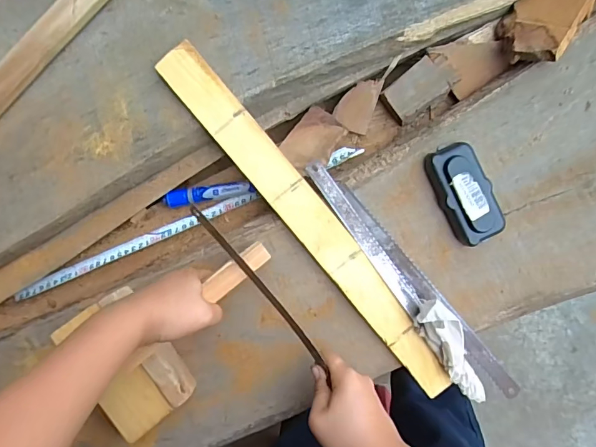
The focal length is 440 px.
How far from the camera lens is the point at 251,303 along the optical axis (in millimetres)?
507

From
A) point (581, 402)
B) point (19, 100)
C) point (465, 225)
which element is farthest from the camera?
point (581, 402)

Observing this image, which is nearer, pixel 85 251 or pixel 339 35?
pixel 339 35

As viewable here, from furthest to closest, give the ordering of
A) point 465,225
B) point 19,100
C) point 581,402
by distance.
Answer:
point 581,402
point 19,100
point 465,225

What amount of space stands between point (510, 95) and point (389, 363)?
314mm

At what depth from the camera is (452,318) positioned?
43.8cm

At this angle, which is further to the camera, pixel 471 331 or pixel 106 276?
pixel 106 276

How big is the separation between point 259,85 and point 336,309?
0.859ft

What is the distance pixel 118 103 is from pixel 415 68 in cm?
33.5

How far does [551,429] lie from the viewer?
1.12 metres

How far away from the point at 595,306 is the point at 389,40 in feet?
3.16

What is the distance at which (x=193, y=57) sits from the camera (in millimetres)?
469

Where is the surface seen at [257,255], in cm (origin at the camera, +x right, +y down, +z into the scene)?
(-4.2, 3.3, 45.2)

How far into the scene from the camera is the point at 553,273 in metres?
0.47

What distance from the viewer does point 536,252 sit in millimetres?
467

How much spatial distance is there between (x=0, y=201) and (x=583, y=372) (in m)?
1.28

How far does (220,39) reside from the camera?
19.10 inches

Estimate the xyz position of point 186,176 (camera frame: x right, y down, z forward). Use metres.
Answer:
(-0.132, -0.056, 0.519)

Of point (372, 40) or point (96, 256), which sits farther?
point (96, 256)

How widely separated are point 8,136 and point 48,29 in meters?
0.13

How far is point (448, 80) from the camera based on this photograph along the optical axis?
18.74 inches

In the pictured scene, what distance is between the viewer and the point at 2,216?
50.3 cm

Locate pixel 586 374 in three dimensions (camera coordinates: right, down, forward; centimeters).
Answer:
(72.6, 38.1, 109.2)
